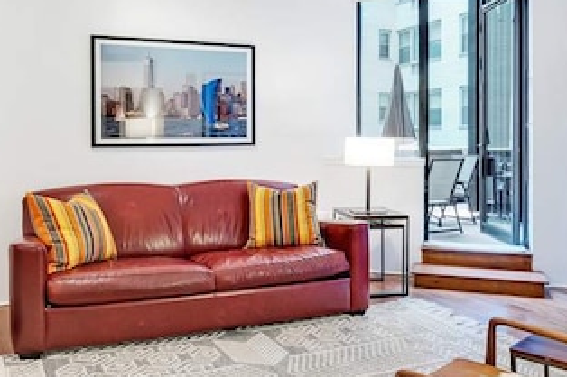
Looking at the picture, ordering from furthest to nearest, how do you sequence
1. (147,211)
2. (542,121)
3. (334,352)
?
1. (542,121)
2. (147,211)
3. (334,352)

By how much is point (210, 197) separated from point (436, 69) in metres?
2.60

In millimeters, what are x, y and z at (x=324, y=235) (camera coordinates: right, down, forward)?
(288, 341, 4342)

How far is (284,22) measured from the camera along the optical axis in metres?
5.19

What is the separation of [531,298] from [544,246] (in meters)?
0.57

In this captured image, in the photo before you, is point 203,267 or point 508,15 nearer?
point 203,267

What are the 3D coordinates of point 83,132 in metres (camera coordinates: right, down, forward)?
(-1.57, -0.44, 4.40)

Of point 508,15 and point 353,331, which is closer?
point 353,331

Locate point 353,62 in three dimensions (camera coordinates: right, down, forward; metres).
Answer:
(0.64, -1.20, 5.49)

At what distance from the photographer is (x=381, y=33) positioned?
5.65 meters

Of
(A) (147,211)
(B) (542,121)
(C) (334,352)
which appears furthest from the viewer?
(B) (542,121)

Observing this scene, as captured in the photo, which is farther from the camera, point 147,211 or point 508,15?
point 508,15

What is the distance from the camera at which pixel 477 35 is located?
18.3 feet

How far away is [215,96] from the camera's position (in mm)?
4895

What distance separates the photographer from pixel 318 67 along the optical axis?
537 centimetres

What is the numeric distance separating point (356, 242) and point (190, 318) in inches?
51.7

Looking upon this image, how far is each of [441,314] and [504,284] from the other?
958 mm

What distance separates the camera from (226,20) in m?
4.93

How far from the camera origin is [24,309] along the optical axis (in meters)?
3.14

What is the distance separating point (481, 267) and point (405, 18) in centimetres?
241

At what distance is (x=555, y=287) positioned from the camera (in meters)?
5.13

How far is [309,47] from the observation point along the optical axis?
532 centimetres

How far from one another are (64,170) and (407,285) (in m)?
2.90
